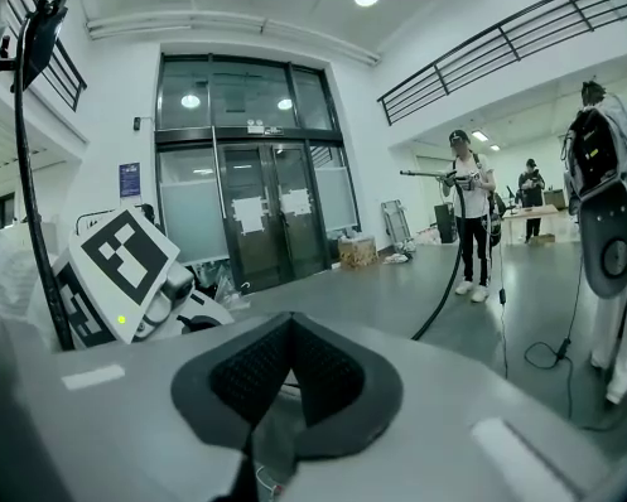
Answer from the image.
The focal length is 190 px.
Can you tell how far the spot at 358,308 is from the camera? That's 2.06 m.
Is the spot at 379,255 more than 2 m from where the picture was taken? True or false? True
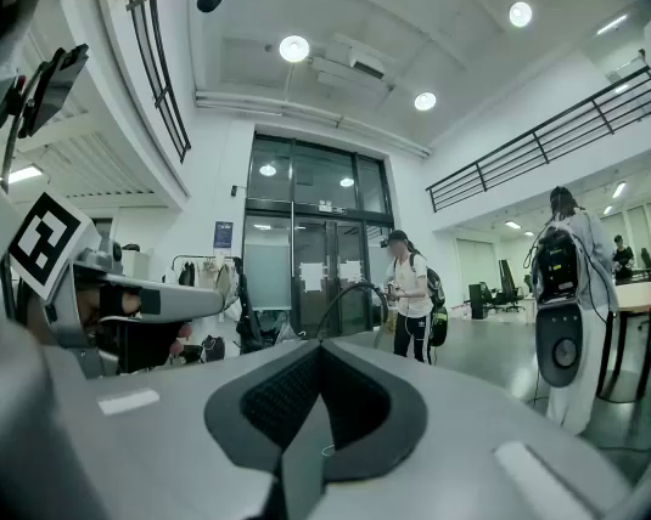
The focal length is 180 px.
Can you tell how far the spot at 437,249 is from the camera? That's 4.53 m.
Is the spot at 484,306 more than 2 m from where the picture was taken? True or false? True
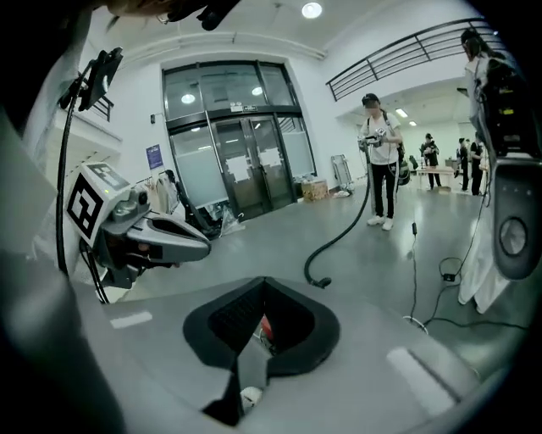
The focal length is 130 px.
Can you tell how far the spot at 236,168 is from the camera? That's 2.79 m.
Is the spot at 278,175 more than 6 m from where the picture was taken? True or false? False
